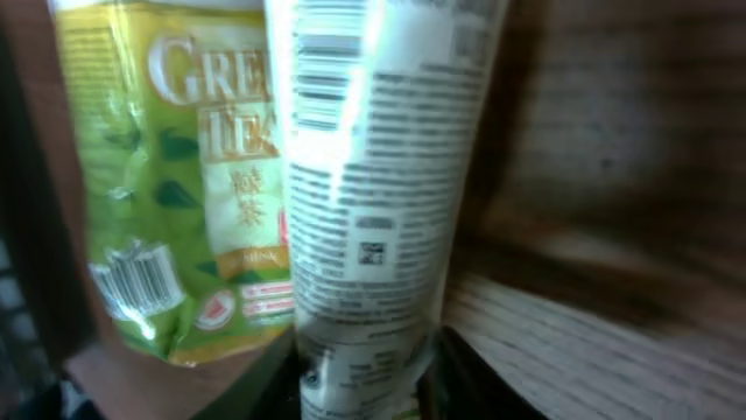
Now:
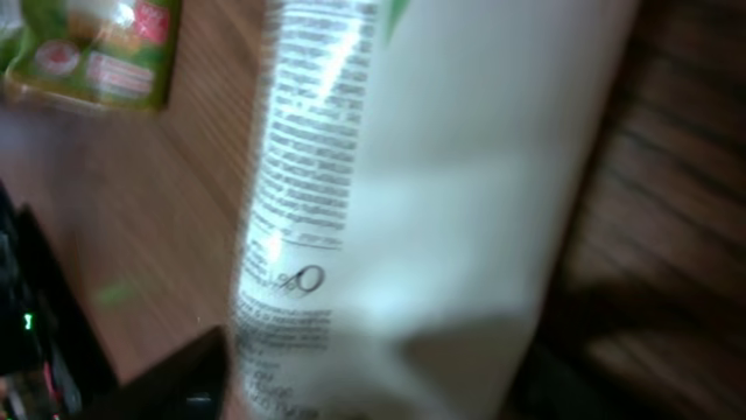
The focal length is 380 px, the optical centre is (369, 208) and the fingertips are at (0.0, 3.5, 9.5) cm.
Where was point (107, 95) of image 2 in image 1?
[271, 327]
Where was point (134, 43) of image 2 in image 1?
[281, 257]
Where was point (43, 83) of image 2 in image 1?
[209, 348]
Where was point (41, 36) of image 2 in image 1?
[199, 299]
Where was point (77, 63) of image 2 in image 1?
[233, 308]
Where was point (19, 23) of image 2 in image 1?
[179, 298]
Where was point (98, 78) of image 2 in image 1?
[257, 314]
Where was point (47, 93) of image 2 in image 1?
[216, 357]
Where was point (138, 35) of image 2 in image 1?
[282, 247]
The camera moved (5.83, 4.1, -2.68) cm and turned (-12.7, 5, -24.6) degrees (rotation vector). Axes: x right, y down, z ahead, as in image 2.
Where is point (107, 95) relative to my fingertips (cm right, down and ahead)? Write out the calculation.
Match in image 1: (271, 327)
Lens distortion: small
Without the rotation = (271, 327) rotated by (12.7, -5, 24.6) degrees = (216, 186)
Parallax in x = 216 - 107 = 109 px
Pixels from centre = 216 - 369 = -153 px
Depth = (focal length × move right - pixels from centre × move ahead) / parallax = (380 × 5.83 - (-153) × (-2.68)) / 109 = (2215.4 - 410.04) / 109 = 1805.36 / 109 = 16.6 cm
Right of the camera ≈ -11.6 cm
Down from the camera ≈ -5.0 cm
From the fingertips = (right, down, depth) - fingertips = (-11.6, -5.0, 16.6) - (0.0, 3.5, 9.5) = (-11.6, -8.5, 7.1) cm
If I closed now, would that point be between the fingertips? no
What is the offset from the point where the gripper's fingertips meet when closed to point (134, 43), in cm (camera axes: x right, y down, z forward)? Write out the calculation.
Match in image 1: (281, 257)
Lens distortion: small
Without the rotation = (281, 257) rotated by (12.7, -5, 24.6) degrees = (251, 125)
Parallax in x = 251 - 134 = 117 px
Pixels from centre = 251 - 369 = -118 px
Depth = (focal length × move right - pixels from centre × move ahead) / parallax = (380 × 5.83 - (-118) × (-2.68)) / 117 = (2215.4 - 316.24) / 117 = 1899.16 / 117 = 16.2 cm
Right of the camera ≈ -10.2 cm
Down from the camera ≈ -7.1 cm
From the fingertips = (right, down, depth) - fingertips = (-10.2, -7.1, 16.2) - (0.0, 3.5, 9.5) = (-10.2, -10.6, 6.7) cm
If I closed now, would that point be between the fingertips? no
